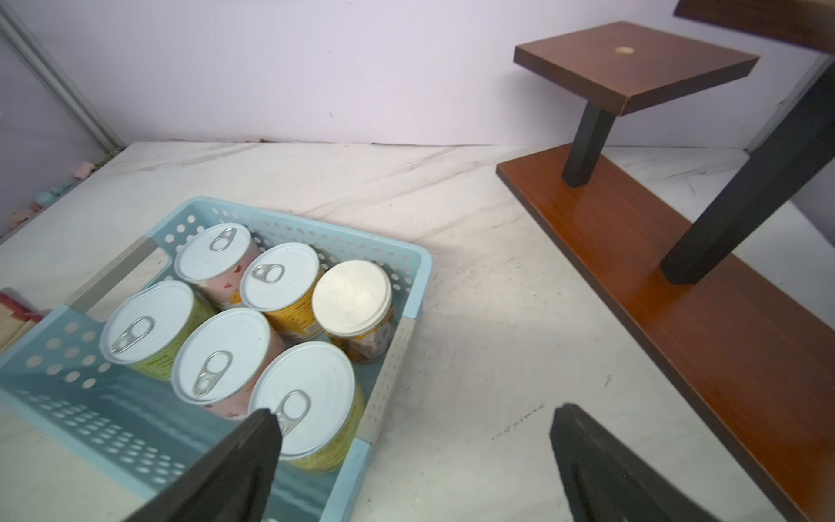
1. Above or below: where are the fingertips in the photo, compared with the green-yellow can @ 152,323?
Below
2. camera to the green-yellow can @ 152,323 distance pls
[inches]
Approximately 10.2 inches
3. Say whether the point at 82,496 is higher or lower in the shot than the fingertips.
Lower
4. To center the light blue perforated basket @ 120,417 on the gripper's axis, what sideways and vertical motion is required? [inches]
Left by 10.7 inches; down by 6.2 inches
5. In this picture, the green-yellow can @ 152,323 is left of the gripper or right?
Left
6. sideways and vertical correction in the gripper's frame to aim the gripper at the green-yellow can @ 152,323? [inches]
Left by 9.2 inches; down by 3.1 inches
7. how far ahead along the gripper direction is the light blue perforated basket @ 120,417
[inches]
Approximately 4.5 inches
